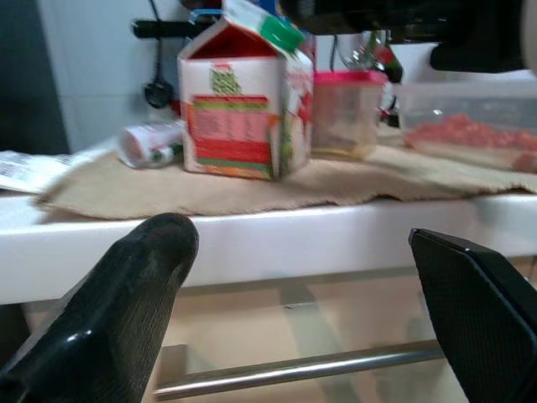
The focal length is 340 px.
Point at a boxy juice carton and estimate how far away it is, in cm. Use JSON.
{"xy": [247, 79], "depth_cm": 19.3}
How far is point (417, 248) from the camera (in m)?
0.10
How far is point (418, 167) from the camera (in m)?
0.25
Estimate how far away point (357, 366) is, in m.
0.20
